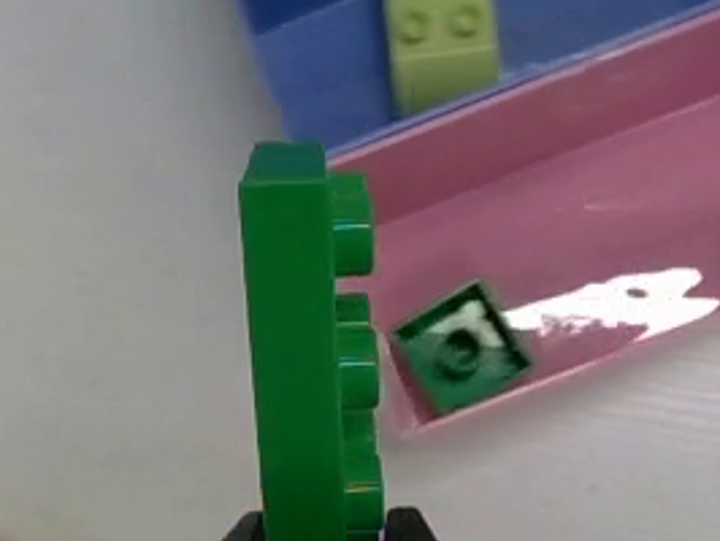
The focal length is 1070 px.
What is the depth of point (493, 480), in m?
0.334
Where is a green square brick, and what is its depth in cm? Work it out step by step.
Location: (442, 36)
Edge pixels: (387, 38), (497, 25)
Size in pixels = sqrt((497 - 387)**2 + (38 - 25)**2) = 111 px
Real size ~ 3.3 cm
Depth = focal length * real size / size in pixels = 1070 * 3.3 / 111 = 31.8 cm
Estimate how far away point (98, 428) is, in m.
0.344
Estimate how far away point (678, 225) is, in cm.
33.4
